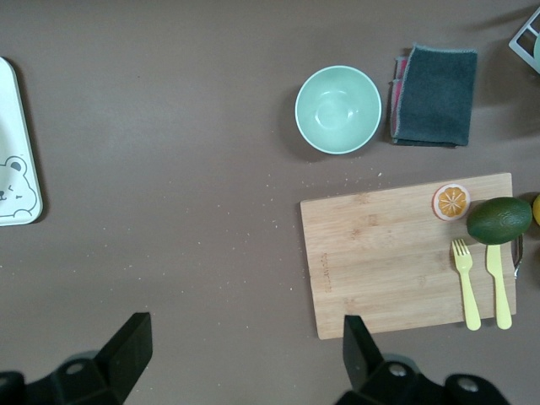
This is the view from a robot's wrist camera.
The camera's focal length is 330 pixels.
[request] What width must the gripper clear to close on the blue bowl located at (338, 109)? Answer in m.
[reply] About 0.118 m
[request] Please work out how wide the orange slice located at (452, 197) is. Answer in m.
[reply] About 0.056 m
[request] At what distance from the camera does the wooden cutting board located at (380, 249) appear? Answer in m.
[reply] About 0.522 m
